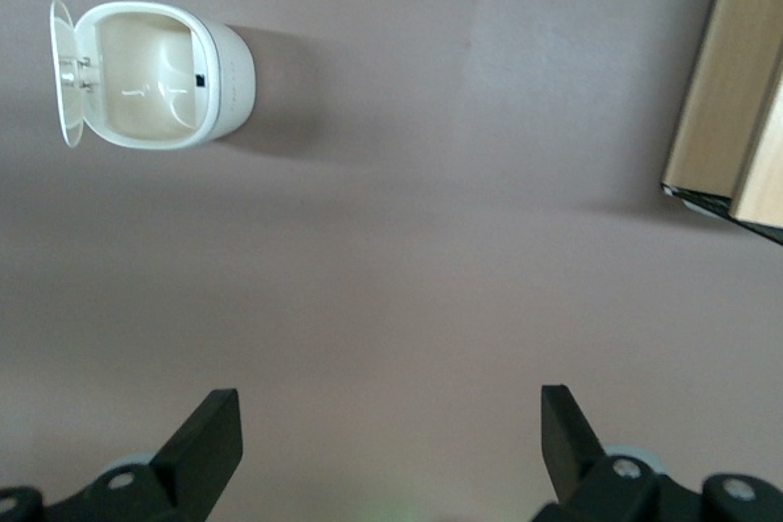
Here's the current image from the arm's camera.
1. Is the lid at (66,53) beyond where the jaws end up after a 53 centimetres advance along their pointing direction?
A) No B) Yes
A
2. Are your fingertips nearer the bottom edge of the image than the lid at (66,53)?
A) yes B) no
A
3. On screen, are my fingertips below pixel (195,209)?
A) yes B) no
A
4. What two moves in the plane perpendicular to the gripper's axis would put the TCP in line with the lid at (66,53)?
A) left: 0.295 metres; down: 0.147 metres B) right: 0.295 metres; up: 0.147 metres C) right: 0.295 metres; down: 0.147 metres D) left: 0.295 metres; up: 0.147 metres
D
